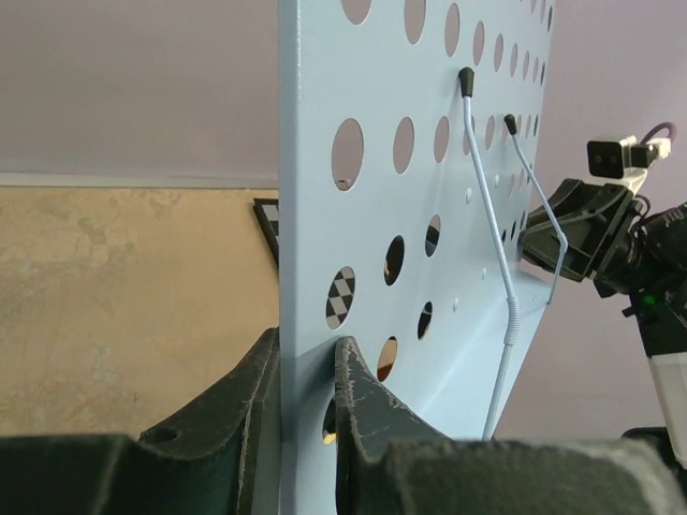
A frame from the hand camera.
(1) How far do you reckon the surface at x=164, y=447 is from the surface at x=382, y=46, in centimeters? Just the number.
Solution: 12.5
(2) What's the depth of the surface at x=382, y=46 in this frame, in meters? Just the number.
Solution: 0.140
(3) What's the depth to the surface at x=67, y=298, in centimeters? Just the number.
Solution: 58.3
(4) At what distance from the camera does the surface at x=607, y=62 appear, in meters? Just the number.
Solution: 0.879
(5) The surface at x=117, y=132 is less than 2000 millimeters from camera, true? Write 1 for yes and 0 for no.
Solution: 1
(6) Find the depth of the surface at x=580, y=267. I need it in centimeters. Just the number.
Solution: 45.3
